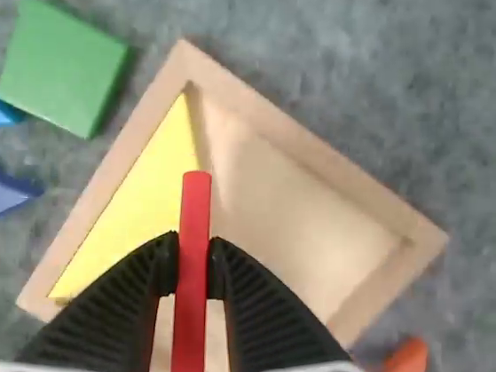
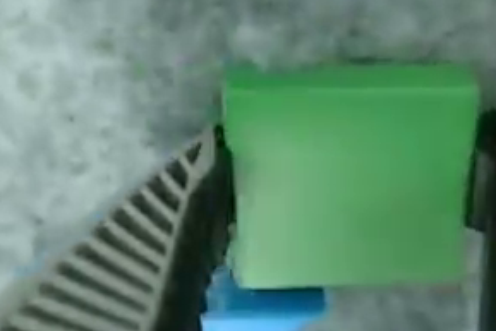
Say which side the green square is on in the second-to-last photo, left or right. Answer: left
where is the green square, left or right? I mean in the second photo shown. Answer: right
